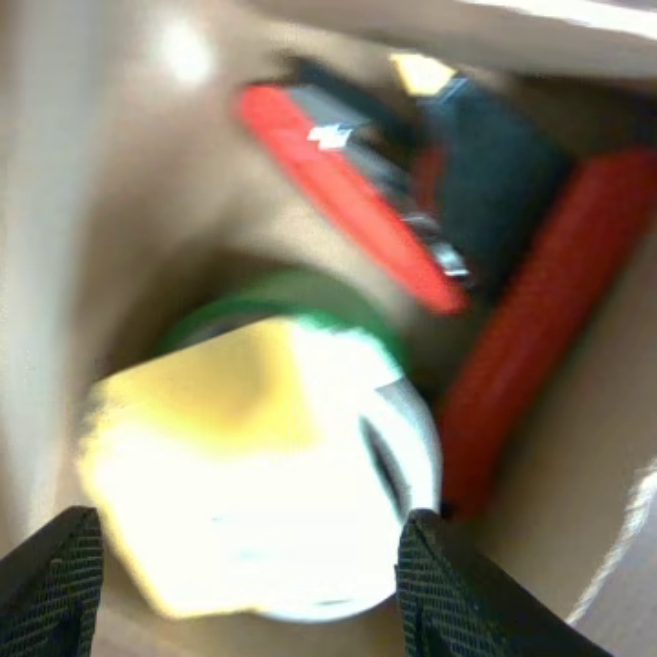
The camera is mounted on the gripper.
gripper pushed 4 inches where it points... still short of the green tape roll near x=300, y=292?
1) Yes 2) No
1)
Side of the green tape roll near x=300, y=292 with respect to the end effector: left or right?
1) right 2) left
1)
